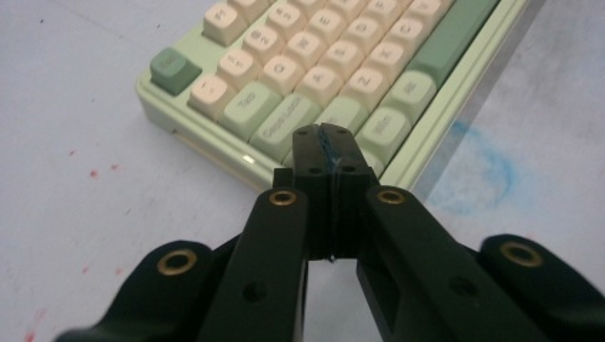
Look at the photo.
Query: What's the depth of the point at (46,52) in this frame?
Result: 227 millimeters
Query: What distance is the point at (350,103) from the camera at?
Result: 133 millimeters
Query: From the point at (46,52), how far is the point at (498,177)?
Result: 306 millimeters
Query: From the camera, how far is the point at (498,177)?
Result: 142 millimeters
